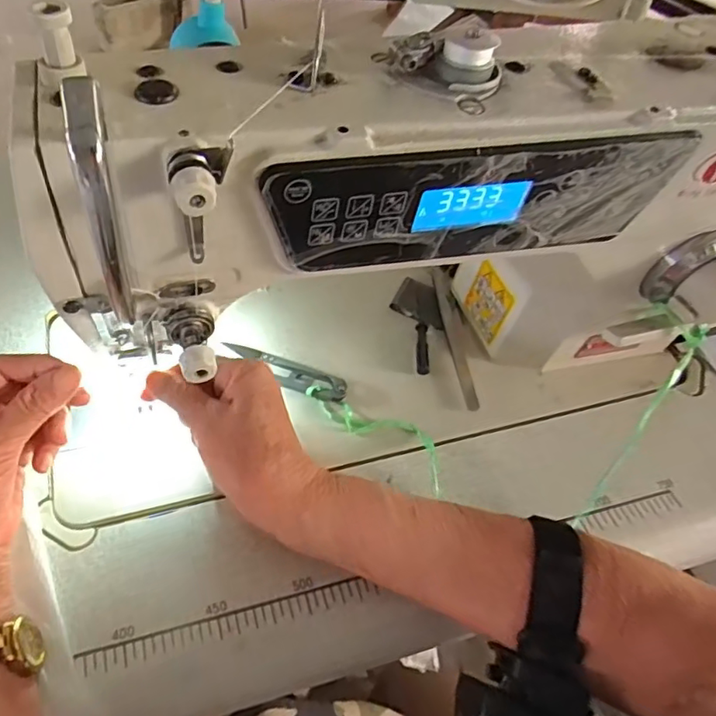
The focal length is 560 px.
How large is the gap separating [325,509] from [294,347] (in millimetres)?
159

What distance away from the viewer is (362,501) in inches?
11.69

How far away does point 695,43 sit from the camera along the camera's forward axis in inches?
11.44

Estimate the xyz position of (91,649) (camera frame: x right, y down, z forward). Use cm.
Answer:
(-13.9, 15.1, 28.3)

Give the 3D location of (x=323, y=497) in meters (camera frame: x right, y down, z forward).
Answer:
(-0.020, 0.071, 0.292)

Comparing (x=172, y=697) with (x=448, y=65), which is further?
(x=172, y=697)

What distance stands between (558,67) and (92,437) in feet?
1.105

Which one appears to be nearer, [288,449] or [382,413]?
[288,449]

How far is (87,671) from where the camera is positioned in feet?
0.912

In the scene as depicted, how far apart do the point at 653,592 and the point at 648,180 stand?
7.66 inches

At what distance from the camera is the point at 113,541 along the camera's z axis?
0.318 m

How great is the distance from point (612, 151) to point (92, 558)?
341 mm

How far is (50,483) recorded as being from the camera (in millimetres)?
327

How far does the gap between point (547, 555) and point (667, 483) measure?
15.4 cm

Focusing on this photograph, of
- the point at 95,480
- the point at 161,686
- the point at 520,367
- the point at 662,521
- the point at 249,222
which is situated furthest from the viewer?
the point at 520,367

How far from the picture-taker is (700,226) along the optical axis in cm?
36.8

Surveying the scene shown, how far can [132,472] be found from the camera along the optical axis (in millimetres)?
343

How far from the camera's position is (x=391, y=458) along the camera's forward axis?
385 millimetres

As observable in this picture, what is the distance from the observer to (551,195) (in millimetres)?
280

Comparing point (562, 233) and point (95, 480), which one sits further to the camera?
point (95, 480)

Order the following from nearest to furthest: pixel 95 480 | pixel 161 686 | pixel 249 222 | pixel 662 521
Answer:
pixel 249 222
pixel 161 686
pixel 95 480
pixel 662 521

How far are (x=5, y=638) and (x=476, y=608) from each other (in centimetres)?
22.7

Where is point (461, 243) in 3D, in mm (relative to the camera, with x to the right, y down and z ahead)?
(50, -58, 290)
